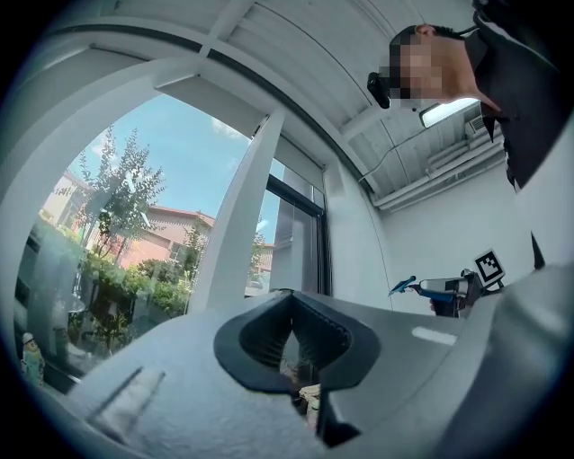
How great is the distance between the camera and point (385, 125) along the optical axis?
1.182 meters

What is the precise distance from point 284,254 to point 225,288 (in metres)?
0.725

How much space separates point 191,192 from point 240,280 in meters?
0.590

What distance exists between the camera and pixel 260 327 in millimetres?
70

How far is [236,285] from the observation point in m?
0.322

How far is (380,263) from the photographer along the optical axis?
48.20 inches

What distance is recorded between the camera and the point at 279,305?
0.089 m

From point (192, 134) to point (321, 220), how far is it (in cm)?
120.9

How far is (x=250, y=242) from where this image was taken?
39.3cm

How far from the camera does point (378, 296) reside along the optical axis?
96.5cm

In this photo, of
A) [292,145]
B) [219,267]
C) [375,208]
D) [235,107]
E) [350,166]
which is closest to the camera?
[219,267]

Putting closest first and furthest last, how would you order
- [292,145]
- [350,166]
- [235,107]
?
1. [235,107]
2. [292,145]
3. [350,166]

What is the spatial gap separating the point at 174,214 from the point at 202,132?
0.620 m

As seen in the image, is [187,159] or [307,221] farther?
[307,221]

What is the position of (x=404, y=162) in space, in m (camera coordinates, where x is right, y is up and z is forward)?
(1.801, 1.032, 1.556)

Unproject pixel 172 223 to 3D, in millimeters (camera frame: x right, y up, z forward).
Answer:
(-545, 28, 536)

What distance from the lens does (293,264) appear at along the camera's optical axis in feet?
3.427

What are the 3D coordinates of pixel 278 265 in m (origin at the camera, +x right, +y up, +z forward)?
(-0.061, -0.257, 0.951)

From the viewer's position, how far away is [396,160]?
157.1cm

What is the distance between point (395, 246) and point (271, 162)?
2383 mm

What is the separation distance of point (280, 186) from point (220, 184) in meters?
0.411

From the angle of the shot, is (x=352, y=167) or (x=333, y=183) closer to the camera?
(x=333, y=183)

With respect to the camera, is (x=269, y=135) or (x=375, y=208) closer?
(x=269, y=135)
